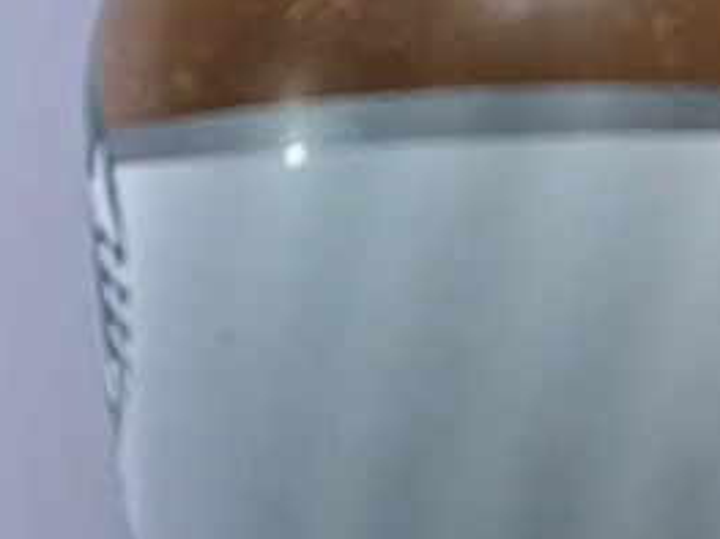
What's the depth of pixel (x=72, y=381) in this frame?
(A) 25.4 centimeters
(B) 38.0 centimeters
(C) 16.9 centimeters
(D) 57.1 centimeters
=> D
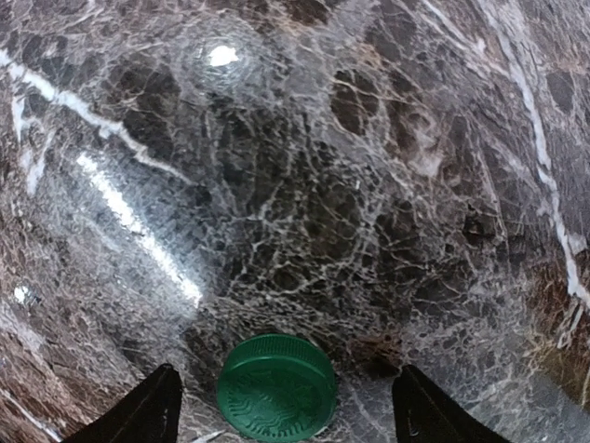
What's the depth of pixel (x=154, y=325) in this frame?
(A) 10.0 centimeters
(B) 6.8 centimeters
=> A
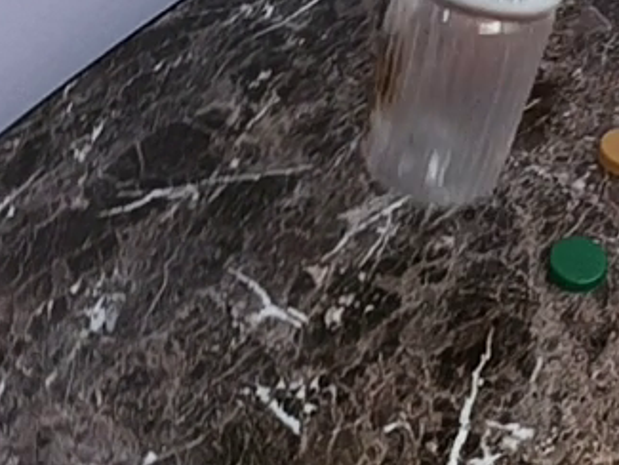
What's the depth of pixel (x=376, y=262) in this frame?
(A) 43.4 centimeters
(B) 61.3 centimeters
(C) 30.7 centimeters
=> A
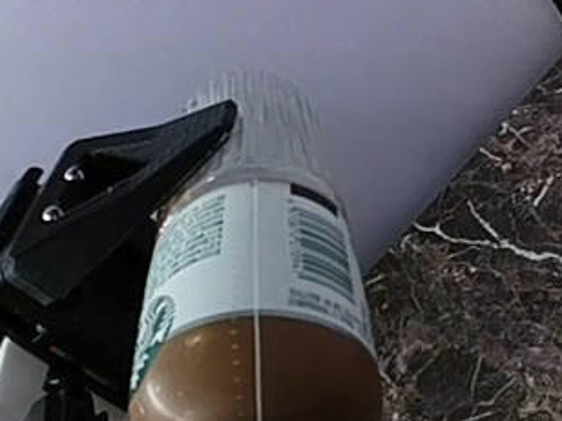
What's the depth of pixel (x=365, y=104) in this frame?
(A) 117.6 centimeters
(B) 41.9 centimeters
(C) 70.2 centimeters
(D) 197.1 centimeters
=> C
